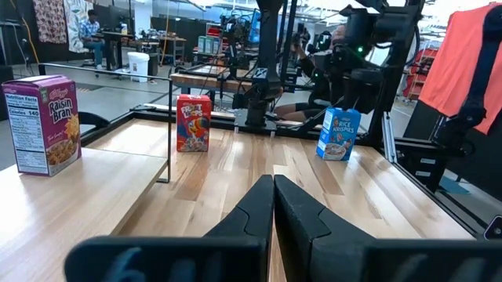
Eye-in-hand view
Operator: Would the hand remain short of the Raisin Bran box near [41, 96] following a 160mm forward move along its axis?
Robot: yes
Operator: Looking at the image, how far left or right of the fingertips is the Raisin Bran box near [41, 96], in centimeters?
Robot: left by 27.1cm
